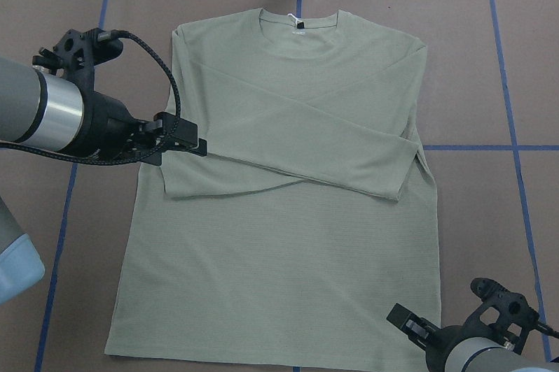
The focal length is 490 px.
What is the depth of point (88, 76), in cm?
50.8
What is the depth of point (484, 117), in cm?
93.1
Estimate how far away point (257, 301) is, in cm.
79.6
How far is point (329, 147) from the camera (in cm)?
89.4
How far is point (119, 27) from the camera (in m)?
0.983
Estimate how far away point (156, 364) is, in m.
0.763
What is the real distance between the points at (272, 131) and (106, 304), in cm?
40.9
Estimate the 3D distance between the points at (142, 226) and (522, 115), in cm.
72.7
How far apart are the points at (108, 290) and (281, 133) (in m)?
0.401
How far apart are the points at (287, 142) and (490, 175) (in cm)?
37.2
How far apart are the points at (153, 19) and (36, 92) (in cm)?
61.7
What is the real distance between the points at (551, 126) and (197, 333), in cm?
74.1
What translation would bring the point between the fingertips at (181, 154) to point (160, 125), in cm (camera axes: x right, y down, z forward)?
0.8, -1.9, -11.9
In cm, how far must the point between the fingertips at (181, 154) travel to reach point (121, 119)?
13.8
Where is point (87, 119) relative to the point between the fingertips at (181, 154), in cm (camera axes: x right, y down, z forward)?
-5.3, -1.8, -16.6
